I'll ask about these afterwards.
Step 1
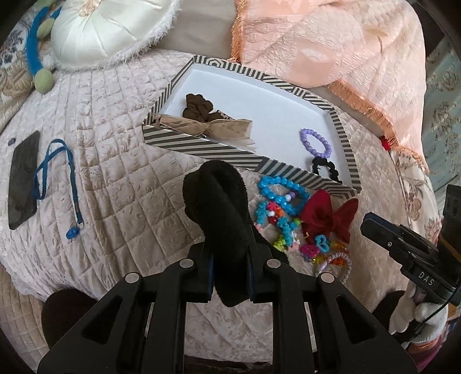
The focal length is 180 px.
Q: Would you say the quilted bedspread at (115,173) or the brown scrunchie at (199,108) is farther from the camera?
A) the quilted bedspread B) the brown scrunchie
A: B
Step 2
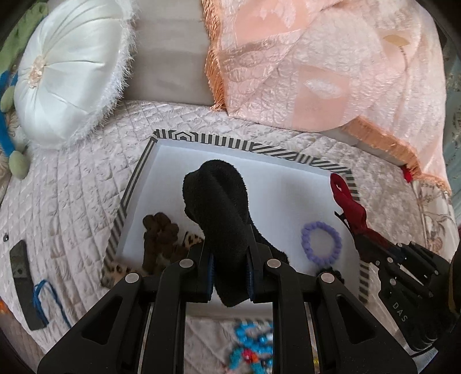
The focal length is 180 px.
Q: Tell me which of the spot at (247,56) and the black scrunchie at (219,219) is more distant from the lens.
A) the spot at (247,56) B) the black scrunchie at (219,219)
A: A
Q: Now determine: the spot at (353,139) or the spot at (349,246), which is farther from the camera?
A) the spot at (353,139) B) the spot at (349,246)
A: A
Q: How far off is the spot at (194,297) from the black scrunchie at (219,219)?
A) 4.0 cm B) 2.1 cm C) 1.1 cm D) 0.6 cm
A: A
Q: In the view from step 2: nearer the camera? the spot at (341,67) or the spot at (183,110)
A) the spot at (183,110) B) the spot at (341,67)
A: B
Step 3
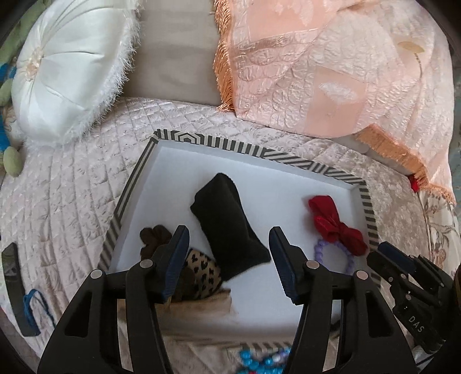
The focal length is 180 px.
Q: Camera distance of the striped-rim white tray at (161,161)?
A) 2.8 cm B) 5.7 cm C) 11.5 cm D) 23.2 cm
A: D
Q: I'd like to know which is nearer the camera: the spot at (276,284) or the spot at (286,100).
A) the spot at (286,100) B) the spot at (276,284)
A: B
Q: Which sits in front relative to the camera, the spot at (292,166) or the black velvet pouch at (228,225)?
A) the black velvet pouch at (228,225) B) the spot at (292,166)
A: A
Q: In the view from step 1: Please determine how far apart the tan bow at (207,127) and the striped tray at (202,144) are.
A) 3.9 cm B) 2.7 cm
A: B
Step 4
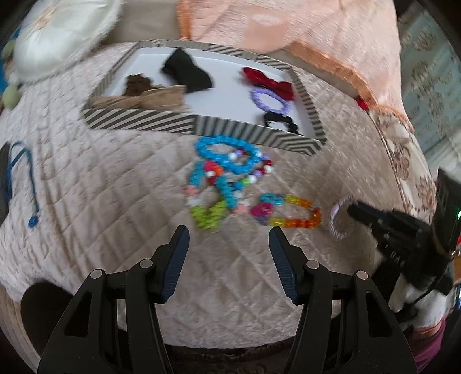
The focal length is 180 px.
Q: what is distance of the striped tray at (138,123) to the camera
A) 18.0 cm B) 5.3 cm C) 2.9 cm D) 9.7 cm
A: A
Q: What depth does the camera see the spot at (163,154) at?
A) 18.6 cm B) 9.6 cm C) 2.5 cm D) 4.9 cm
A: A
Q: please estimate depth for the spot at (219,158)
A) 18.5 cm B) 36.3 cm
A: A
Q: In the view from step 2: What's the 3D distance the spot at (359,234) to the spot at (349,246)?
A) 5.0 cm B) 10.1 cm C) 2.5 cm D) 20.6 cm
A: B
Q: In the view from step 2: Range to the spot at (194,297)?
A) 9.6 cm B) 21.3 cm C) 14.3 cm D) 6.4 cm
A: D
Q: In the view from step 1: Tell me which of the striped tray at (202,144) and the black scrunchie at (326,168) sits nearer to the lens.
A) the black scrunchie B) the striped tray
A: B
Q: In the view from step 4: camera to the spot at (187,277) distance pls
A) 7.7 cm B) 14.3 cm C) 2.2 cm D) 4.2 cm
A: B
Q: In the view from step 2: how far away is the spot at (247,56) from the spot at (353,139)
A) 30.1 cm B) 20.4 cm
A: A
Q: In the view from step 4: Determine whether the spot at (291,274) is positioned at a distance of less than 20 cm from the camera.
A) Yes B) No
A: A
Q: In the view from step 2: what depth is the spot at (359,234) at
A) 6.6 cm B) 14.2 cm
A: B
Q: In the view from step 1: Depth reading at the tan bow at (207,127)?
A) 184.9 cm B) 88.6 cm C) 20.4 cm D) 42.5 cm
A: C
